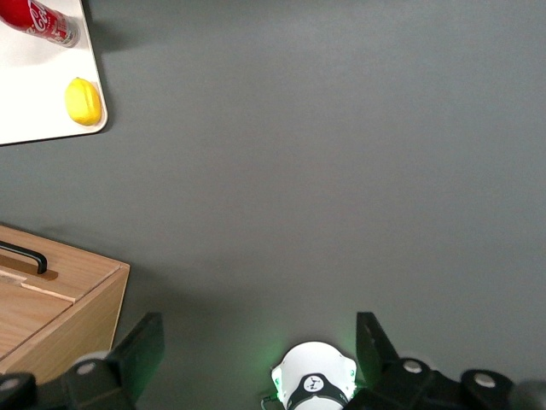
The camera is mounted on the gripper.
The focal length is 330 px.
**Question:** Locate the grey counter with one point.
**Answer:** (341, 153)

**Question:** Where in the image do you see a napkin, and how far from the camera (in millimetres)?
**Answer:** No napkin in view.

**Question:** Would you say the spot at pixel (338, 380) sits under 900 mm away from the camera? (yes/no)
**Answer:** Yes.

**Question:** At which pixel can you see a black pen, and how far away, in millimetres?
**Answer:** Not in this picture.

